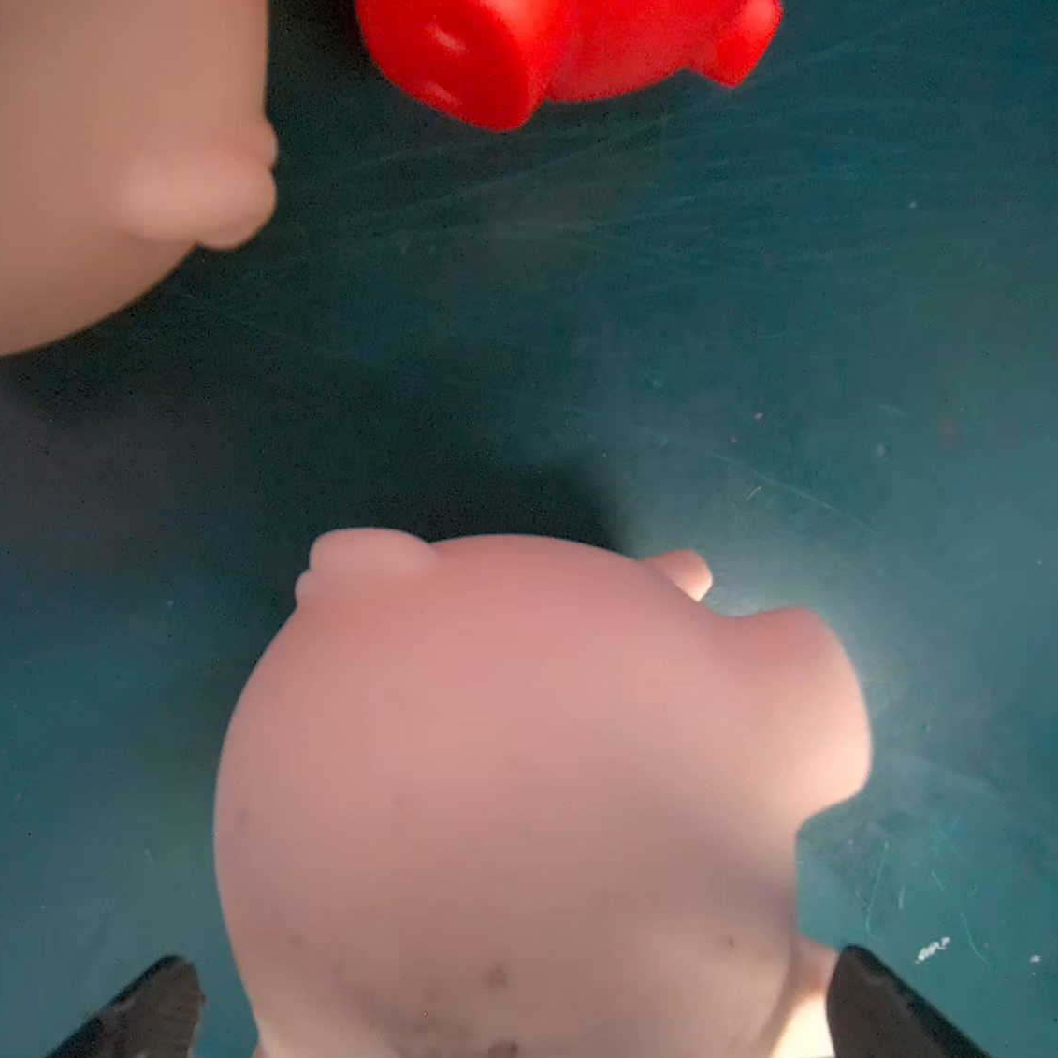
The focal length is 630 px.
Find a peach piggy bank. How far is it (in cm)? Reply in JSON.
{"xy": [528, 765], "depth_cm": 8.2}
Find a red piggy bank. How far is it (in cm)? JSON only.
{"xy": [477, 56], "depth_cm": 9.3}
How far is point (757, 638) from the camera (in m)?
0.100
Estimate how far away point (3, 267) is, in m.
0.084
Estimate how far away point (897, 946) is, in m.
0.217
